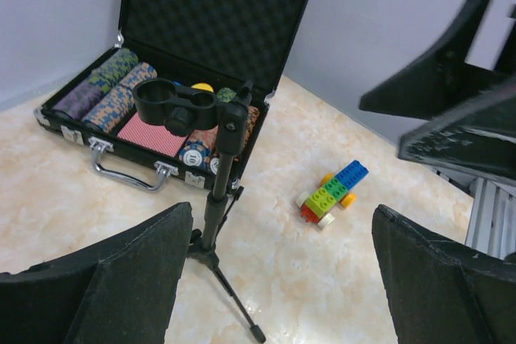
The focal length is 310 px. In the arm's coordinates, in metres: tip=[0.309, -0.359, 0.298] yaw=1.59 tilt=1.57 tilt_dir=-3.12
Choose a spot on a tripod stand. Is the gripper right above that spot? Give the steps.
Tripod stand: at (183, 107)
Going straight down, the gripper lands at: (221, 339)
Gap right in the picture: about -0.060 m
Gap up in the picture: about 0.077 m
Picture right, in the arm's axes = (cos(yaw), sin(yaw)) = (cos(1.59), sin(1.59)) = (-0.019, 1.000)
Picture up, in the arm's axes = (-sin(yaw), cos(yaw)) = (-1.000, -0.019)
Move = gap right * picture right + gap up * picture up = -0.060 * (-0.019, 1.000) + 0.077 * (-1.000, -0.019) = (-0.076, -0.061) m
Target = tip + move = (0.309, -0.359) + (-0.076, -0.061) = (0.233, -0.420) m
Length of the move = sqrt((-0.076)^2 + (-0.061)^2) = 0.097 m
Lined up (within 0.02 m)? 0.097 >= 0.02, so no
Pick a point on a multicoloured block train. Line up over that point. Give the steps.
Multicoloured block train: at (314, 203)
Going straight down, the gripper lands at: (221, 339)
Gap right in the picture: about 0.110 m
Gap up in the picture: about 0.175 m
Picture right, in the arm's axes = (cos(yaw), sin(yaw)) = (cos(1.59), sin(1.59)) = (-0.019, 1.000)
Picture up, in the arm's axes = (-sin(yaw), cos(yaw)) = (-1.000, -0.019)
Move = gap right * picture right + gap up * picture up = 0.110 * (-0.019, 1.000) + 0.175 * (-1.000, -0.019) = (-0.177, 0.107) m
Target = tip + move = (0.309, -0.359) + (-0.177, 0.107) = (0.132, -0.252) m
Length of the move = sqrt((-0.177)^2 + 0.107^2) = 0.207 m
Lined up before moving (within 0.02 m)? 0.207 >= 0.02, so no
